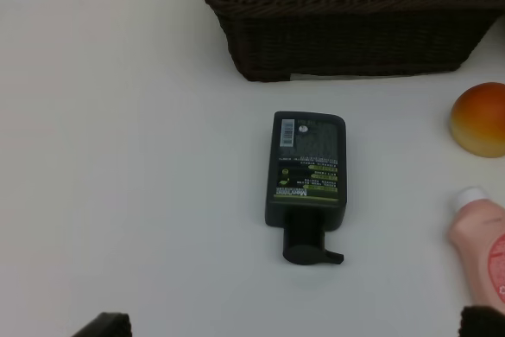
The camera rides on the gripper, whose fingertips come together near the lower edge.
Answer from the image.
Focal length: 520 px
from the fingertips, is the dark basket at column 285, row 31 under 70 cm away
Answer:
yes
